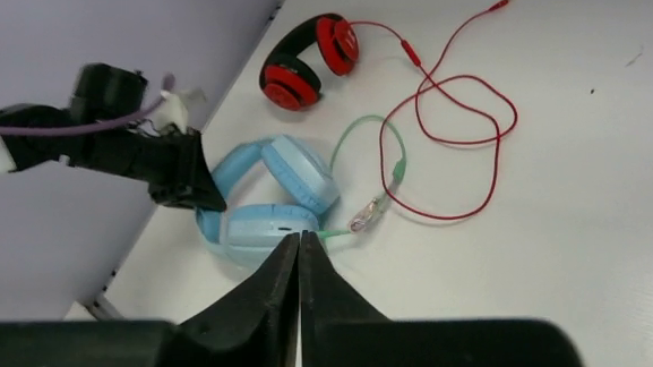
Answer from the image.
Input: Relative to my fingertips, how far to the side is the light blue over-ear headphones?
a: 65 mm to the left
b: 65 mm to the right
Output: a
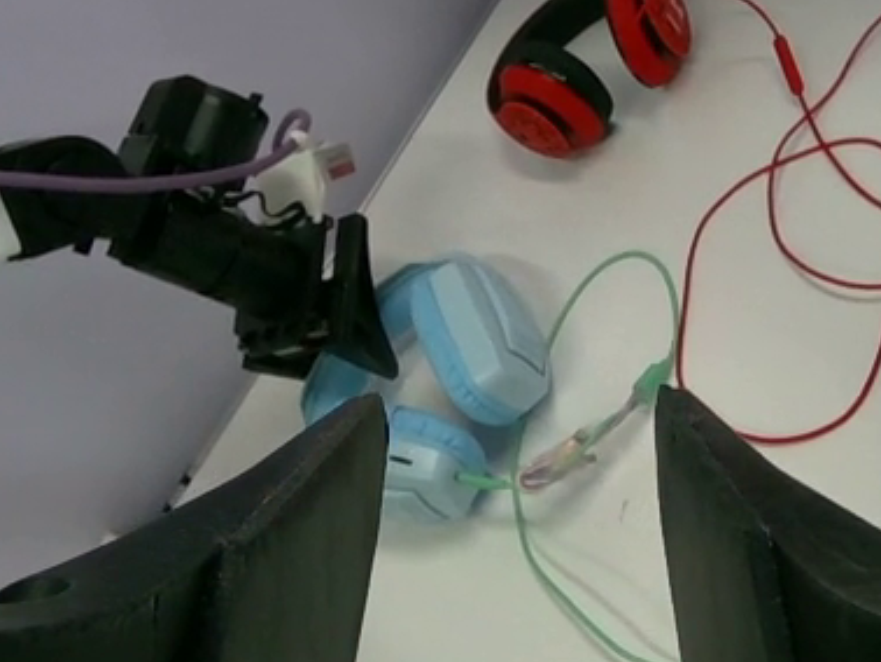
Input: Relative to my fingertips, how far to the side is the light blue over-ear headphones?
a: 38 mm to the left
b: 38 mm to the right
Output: a
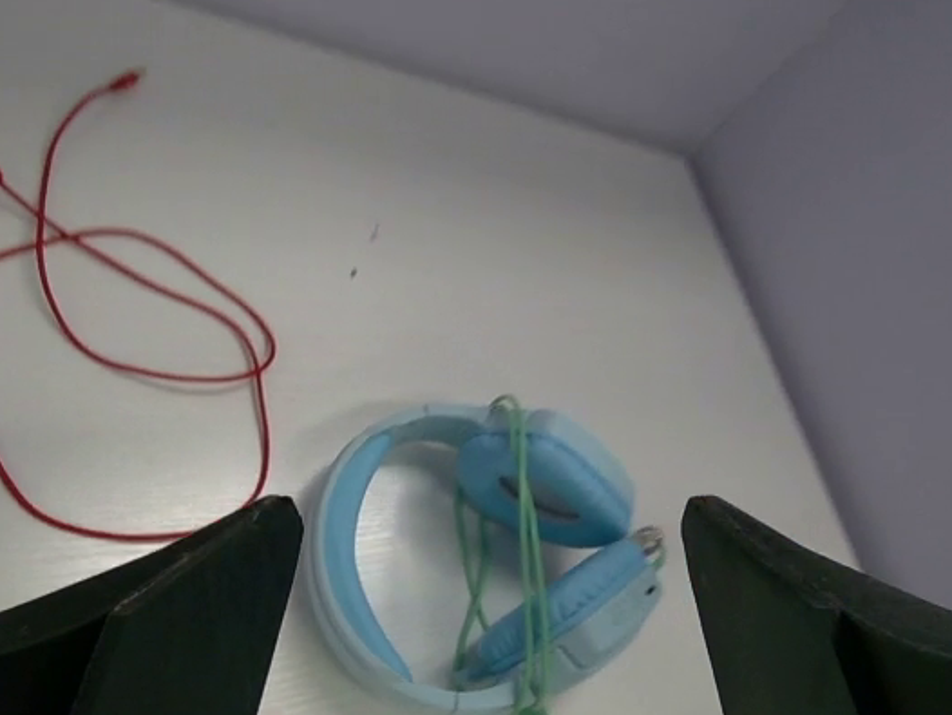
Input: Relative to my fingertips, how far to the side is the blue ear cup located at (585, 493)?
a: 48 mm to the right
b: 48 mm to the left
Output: a
